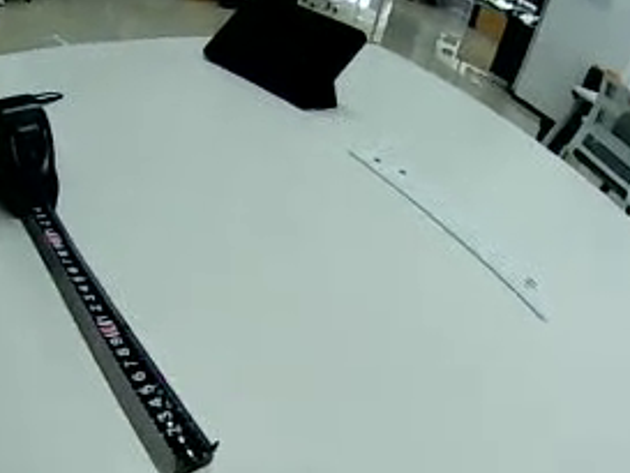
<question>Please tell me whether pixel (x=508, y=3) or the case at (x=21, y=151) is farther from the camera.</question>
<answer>pixel (x=508, y=3)</answer>
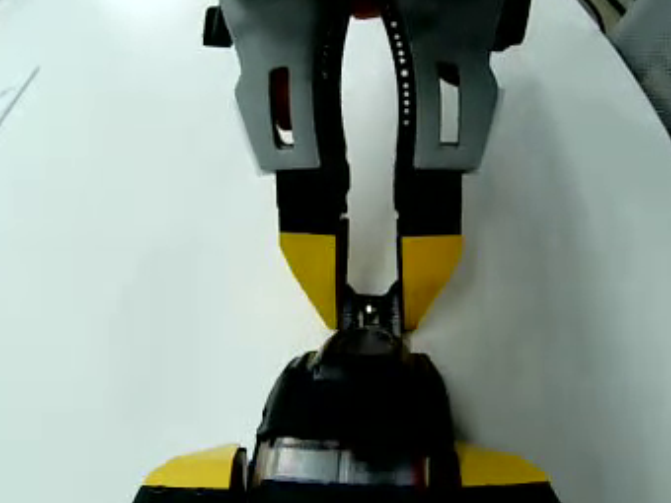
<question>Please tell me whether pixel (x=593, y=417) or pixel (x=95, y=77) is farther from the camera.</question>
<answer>pixel (x=95, y=77)</answer>
